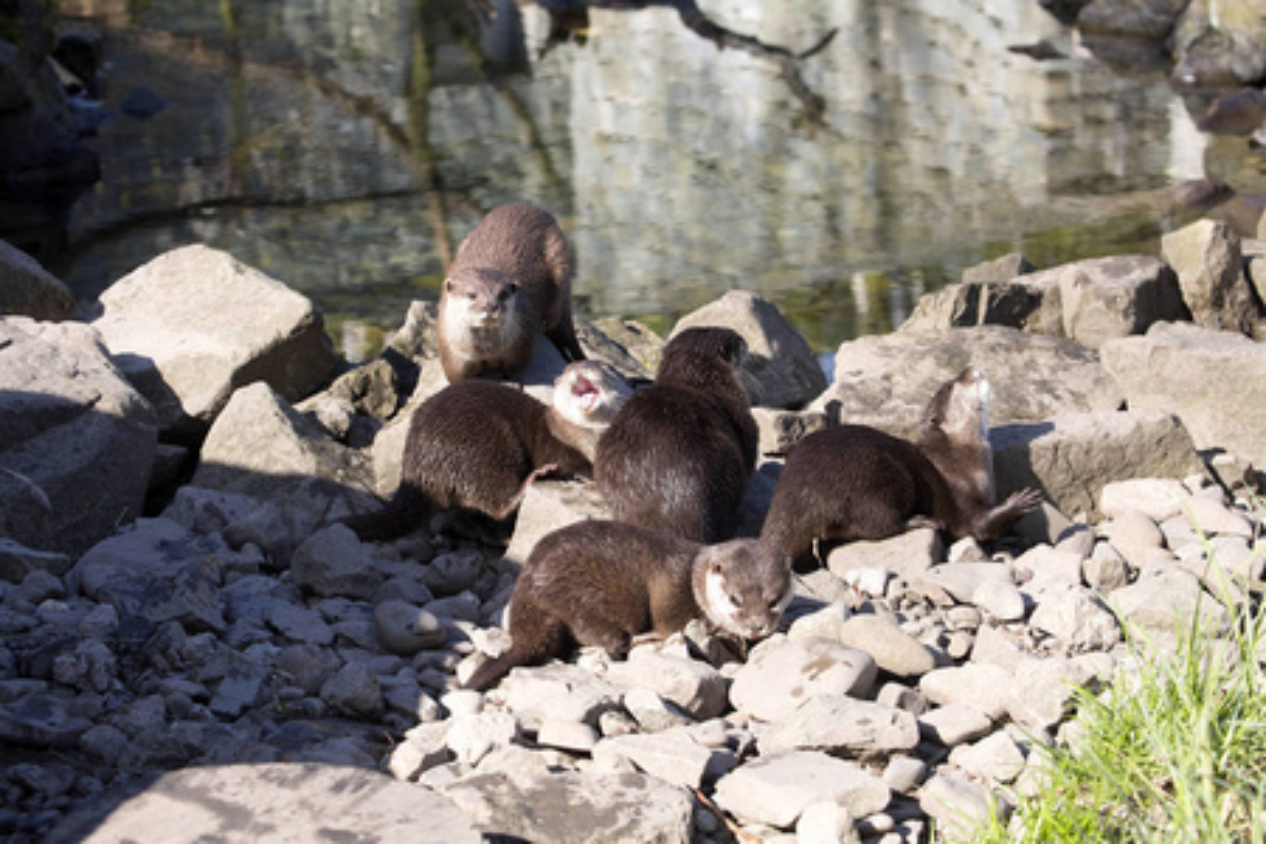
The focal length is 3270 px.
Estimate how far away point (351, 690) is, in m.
8.336
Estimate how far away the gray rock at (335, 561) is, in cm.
1003.1
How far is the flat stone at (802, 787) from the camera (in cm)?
732.4
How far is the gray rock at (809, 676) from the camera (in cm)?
840.6
